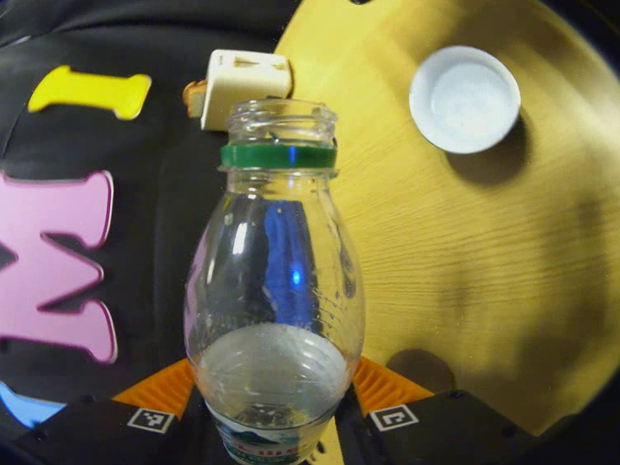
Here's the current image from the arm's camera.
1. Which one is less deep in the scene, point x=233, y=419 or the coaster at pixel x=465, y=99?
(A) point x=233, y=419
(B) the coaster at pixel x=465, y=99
A
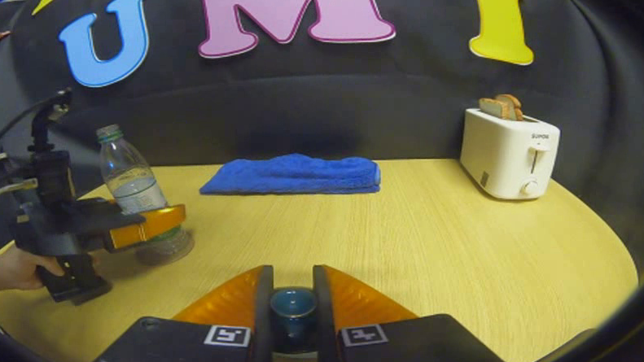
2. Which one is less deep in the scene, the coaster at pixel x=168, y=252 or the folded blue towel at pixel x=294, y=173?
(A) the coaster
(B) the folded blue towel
A
